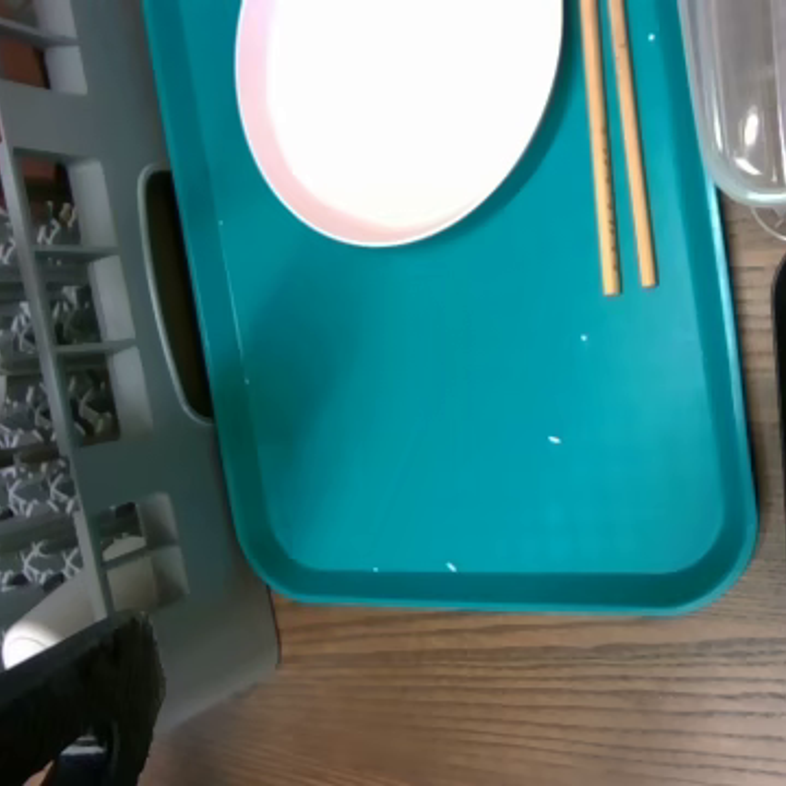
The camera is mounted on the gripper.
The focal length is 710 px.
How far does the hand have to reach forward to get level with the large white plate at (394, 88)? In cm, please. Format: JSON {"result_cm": 31.3}
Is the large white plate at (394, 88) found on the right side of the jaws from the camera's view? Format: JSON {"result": false}
